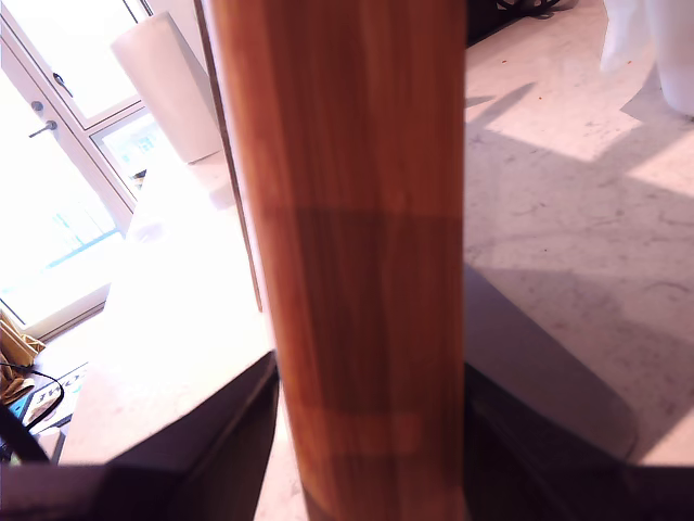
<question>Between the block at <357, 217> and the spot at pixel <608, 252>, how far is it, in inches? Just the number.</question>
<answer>8.2</answer>
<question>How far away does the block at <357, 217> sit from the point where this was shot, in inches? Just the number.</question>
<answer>2.9</answer>
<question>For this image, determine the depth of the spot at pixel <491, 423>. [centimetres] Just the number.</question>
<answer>9.5</answer>
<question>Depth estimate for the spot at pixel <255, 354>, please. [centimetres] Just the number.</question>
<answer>29.9</answer>
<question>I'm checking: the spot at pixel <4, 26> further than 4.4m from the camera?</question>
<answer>No.</answer>
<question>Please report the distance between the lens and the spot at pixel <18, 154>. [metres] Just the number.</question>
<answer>2.411</answer>
